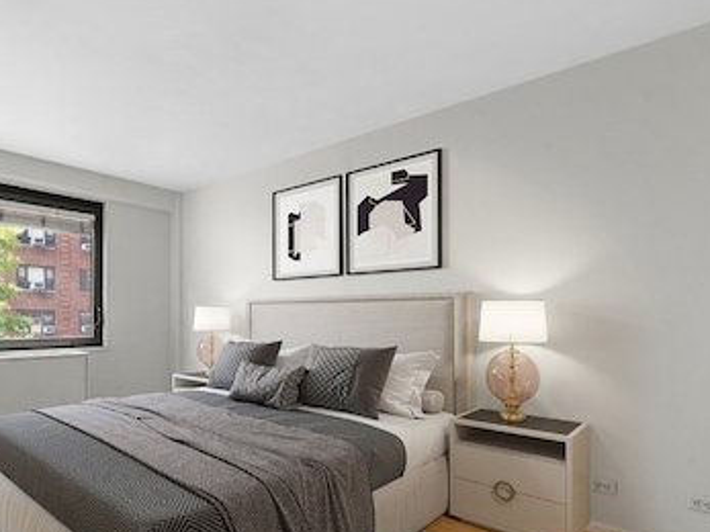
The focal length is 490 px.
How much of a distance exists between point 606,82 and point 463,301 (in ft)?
4.52

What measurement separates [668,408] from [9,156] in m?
4.82

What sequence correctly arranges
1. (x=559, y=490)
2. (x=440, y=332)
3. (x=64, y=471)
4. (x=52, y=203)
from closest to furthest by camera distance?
(x=64, y=471) → (x=559, y=490) → (x=440, y=332) → (x=52, y=203)

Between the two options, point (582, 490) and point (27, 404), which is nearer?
point (582, 490)

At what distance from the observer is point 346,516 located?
1.95 metres

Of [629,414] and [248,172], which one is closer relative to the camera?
[629,414]

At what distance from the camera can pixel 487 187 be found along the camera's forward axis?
3.33 meters

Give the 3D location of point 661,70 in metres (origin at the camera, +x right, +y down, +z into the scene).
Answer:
(1.46, -0.94, 2.90)

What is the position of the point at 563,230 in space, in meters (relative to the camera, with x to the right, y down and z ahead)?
(1.11, -0.18, 3.07)

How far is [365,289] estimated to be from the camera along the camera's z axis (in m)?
3.80

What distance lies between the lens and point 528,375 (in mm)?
2964

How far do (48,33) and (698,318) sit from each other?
11.3 ft

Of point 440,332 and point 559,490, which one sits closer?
point 559,490

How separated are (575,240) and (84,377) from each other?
158 inches

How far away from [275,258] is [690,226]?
2803mm

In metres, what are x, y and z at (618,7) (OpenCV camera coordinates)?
(1.13, -1.14, 2.60)

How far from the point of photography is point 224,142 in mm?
3893

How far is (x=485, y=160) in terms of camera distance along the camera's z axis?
3354 millimetres

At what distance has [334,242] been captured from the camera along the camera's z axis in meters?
3.95

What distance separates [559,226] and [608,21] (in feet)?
3.29

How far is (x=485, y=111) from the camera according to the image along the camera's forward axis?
3.38 metres

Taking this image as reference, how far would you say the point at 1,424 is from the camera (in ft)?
7.32

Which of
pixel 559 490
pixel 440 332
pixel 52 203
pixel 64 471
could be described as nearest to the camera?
pixel 64 471
